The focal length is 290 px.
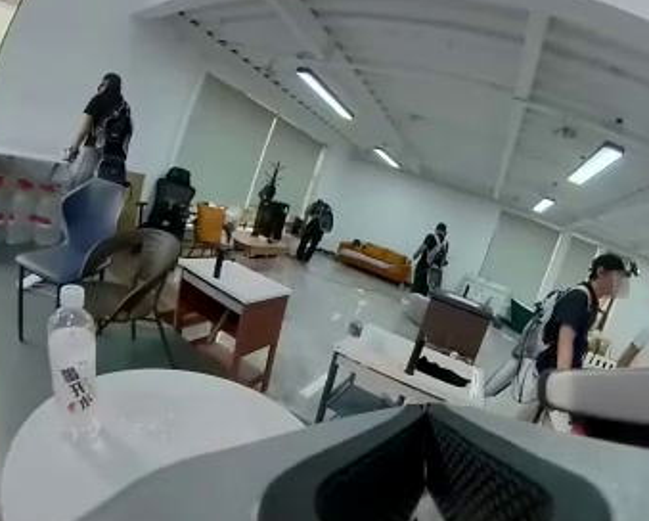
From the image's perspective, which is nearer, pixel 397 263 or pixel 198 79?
pixel 198 79

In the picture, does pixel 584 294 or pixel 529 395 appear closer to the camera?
pixel 584 294

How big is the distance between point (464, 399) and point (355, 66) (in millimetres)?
3084

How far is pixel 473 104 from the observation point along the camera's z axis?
259.7 cm

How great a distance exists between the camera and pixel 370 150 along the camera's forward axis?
5.24m

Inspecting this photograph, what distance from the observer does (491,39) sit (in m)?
1.57

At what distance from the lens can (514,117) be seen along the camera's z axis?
6.998 ft

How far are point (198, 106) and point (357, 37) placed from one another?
255.9 cm

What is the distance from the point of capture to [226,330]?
1.90 m

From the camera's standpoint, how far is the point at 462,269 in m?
4.62

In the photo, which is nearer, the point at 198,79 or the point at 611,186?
the point at 611,186

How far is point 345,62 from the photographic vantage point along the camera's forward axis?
2.81 m

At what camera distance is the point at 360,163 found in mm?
5367

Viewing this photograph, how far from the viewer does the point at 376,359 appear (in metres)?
1.30

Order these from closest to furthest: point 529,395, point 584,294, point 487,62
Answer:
point 584,294 < point 529,395 < point 487,62

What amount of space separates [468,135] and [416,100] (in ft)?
3.00

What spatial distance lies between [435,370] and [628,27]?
195.5 cm

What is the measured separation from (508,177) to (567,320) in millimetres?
3814

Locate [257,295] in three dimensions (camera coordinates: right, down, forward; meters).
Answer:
(-0.380, 0.197, 1.704)

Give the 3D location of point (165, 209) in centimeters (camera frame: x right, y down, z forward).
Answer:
(-210.7, -64.4, 386.7)

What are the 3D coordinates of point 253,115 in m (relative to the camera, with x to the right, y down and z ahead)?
(-1.293, -2.396, 4.838)

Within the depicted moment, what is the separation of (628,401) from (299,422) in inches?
23.30

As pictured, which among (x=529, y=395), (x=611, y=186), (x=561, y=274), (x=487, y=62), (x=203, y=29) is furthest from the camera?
(x=561, y=274)
